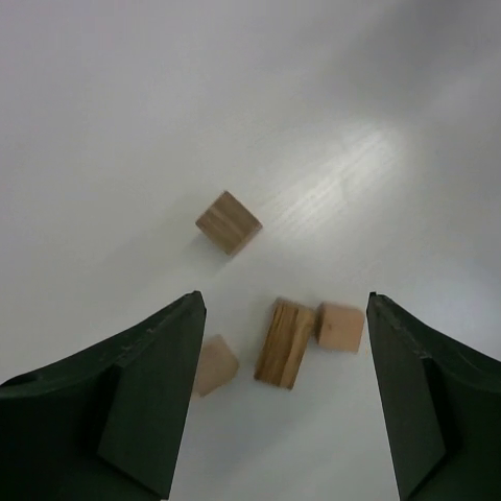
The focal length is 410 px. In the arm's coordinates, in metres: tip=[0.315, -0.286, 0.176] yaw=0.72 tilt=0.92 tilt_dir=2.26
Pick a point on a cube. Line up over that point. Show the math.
Cube: at (338, 323)
Going straight down, the gripper lands at: (283, 284)
Error right in the picture ~ 0.039 m
Error up in the picture ~ -0.026 m
Picture right, in the arm's axes = (cos(yaw), sin(yaw)) = (cos(0.72), sin(0.72)) = (0.752, 0.659)
Picture up, in the arm's axes = (-sin(yaw), cos(yaw)) = (-0.659, 0.752)
Move = error right * picture right + error up * picture up = 0.039 * (0.752, 0.659) + (-0.026) * (-0.659, 0.752) = (0.046, 0.006) m
Goal = tip + move = (0.315, -0.286) + (0.046, 0.006) = (0.361, -0.280) m
Length of the move = sqrt(0.046**2 + 0.006**2) = 0.046 m
Lined up before the move (within 0.02 m)? 0.046 >= 0.02, so no
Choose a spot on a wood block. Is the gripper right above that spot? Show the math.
Wood block: at (228, 223)
Going straight down, the gripper lands at: (283, 284)
Error right in the picture ~ -0.035 m
Error up in the picture ~ 0.041 m
Picture right, in the arm's axes = (cos(yaw), sin(yaw)) = (cos(0.72), sin(0.72)) = (0.752, 0.659)
Picture up, in the arm's axes = (-sin(yaw), cos(yaw)) = (-0.659, 0.752)
Move = error right * picture right + error up * picture up = -0.035 * (0.752, 0.659) + 0.041 * (-0.659, 0.752) = (-0.053, 0.008) m
Goal = tip + move = (0.315, -0.286) + (-0.053, 0.008) = (0.262, -0.278) m
Length of the move = sqrt((-0.053)**2 + 0.008**2) = 0.054 m
Lined up (within 0.02 m)? 0.054 >= 0.02, so no
